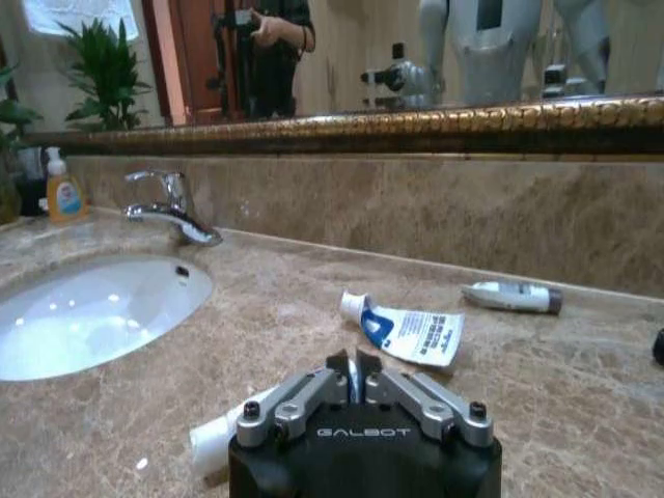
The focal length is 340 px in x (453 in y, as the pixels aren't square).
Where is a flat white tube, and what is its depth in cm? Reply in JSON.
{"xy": [405, 330], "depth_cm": 37.6}
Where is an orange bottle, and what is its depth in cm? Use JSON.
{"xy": [64, 193], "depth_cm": 99.6}
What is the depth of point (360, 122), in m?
0.534
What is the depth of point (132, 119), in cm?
130.3
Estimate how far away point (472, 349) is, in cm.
35.9
